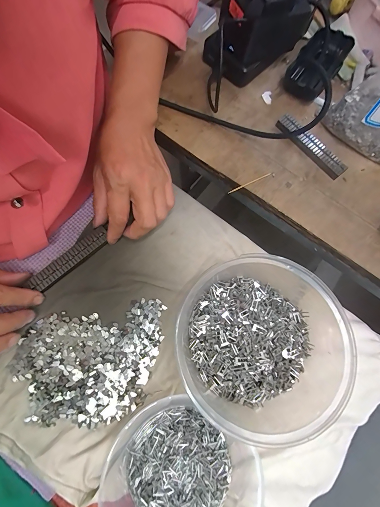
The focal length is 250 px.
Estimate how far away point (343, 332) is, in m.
0.191
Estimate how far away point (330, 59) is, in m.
0.310
